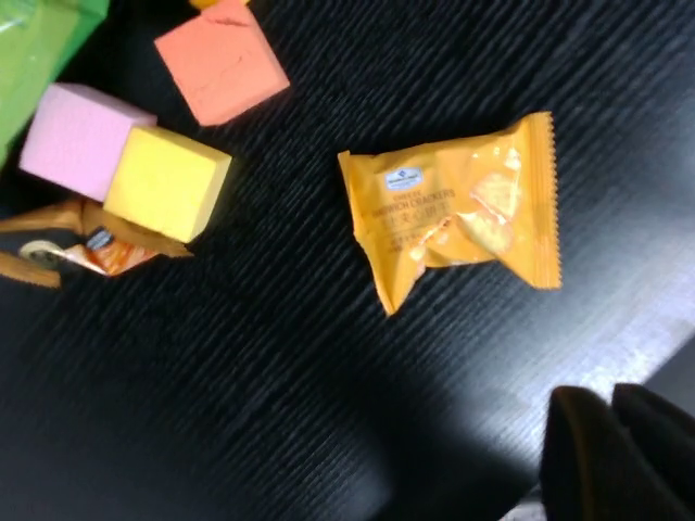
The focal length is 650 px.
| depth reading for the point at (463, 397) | 305 mm |
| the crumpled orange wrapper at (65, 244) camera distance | 269 mm |
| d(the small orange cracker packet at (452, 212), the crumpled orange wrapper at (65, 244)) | 156 mm |
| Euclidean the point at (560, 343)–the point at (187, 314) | 170 mm |
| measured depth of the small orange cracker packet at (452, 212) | 254 mm |
